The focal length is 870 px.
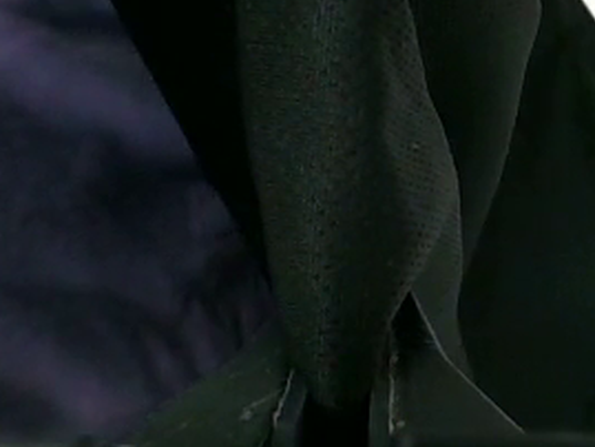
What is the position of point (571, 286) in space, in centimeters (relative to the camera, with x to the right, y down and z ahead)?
(16.2, 3.7, 50.1)

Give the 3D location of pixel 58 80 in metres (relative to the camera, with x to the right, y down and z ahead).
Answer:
(-0.057, -0.035, 0.216)

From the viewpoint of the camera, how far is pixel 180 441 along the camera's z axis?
3.20 inches

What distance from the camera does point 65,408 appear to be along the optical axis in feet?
0.724

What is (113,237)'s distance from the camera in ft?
0.810

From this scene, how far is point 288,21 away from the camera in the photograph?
0.097 m

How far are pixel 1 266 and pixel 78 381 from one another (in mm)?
40

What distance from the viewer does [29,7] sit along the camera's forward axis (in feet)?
0.664

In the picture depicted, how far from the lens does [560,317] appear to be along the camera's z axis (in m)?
0.498

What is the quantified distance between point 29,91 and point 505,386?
0.354 metres

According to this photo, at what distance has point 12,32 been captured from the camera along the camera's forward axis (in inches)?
7.83

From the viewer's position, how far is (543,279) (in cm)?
49.7

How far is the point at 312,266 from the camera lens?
9.9 cm

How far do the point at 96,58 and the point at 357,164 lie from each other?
0.466 ft

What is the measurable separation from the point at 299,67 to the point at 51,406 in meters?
0.146

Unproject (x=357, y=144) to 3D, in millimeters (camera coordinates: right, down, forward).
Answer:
(7, -9, 97)
